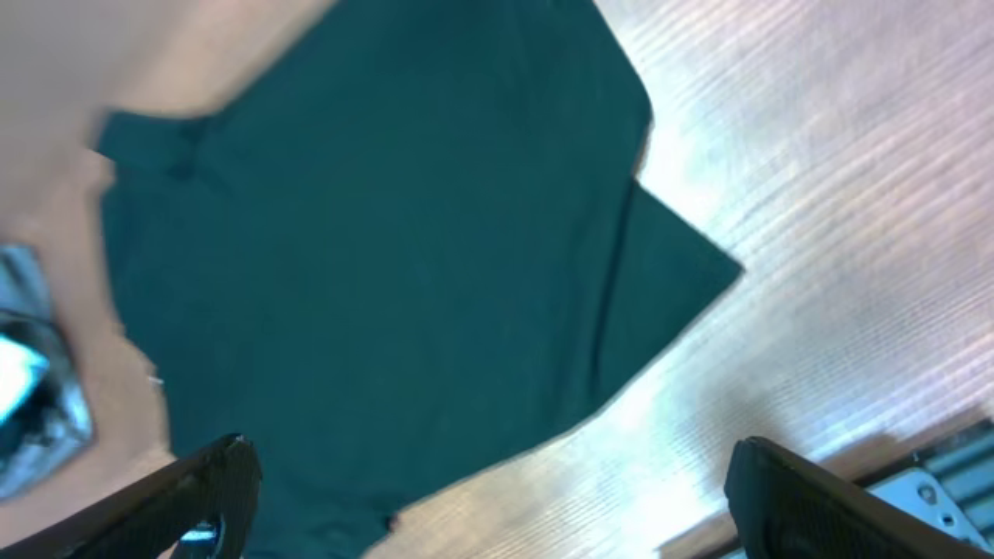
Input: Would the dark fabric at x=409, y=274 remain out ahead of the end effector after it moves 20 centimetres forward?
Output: yes
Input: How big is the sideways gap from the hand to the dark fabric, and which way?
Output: left 7.9 centimetres
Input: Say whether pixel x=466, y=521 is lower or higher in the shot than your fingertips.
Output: lower
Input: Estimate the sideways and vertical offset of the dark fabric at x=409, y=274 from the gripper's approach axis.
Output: left 7.9 centimetres / down 11.7 centimetres
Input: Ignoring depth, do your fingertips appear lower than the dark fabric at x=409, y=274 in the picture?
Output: yes
